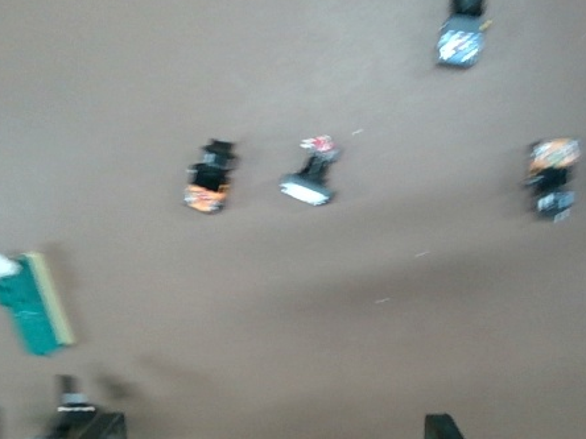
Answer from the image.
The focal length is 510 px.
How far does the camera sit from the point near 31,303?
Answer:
About 59.3 cm from the camera.
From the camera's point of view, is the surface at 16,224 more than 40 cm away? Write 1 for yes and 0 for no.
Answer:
1
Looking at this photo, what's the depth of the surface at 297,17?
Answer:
About 52.0 cm.
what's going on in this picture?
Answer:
it's a blurry view of a grey-brown surface with a few small dark items with colourful or shiny ends scattered on it, a block-like thing at the left edge, and dark gripper parts at the bottom.
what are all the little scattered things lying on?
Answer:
on a plain grey-brown surface
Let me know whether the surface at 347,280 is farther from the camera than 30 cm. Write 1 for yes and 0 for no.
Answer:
1
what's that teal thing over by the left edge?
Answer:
it's too blurry to be sure, but it looks like a teal block with a pale yellow layer along one side, maybe a sponge.
